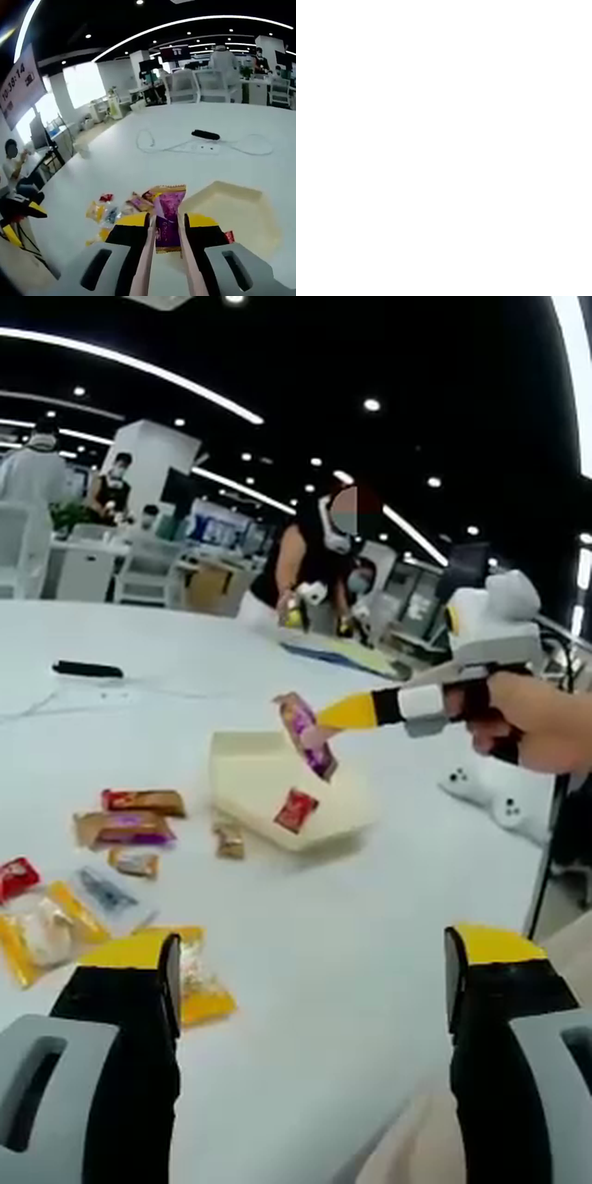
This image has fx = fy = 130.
(1) The beige container @ (240, 207) — depth? No need to be exact. Reply in plain English.
Solution: Roughly 0.2 m from the viewpoint.
(2) What is the distance between the camera and the surface at (70, 71)? No need to be exact. Reply in plain English.
Solution: Around 3.7 m.
(3) Between the purple snack packet @ (168, 216) and the surface at (176, 60), which is nearer the lens? Reply in plain English.
Solution: The purple snack packet @ (168, 216), it seems.
(4) Guess how far the surface at (175, 46) is from the lens. No need to be exact. Reply in plain English.
Solution: Depth: 2.1 m.
(5) So how far away from us is the surface at (100, 108) in this picture? No need to be exact. Reply in plain English.
Solution: Estimated at 4.4 m.
(6) Tell me whether the surface at (155, 91) is closer to the camera than the surface at (216, 168). Return a boolean.
Solution: False
(7) What distance is the surface at (82, 71) from the camera at? No need to be exact. Reply in plain English.
Solution: I'd estimate 4.1 m.
(8) The beige container @ (240, 207) and the surface at (100, 108): distance? No need to be exact. Reply in plain English.
Solution: My estimate is 4.9 m.
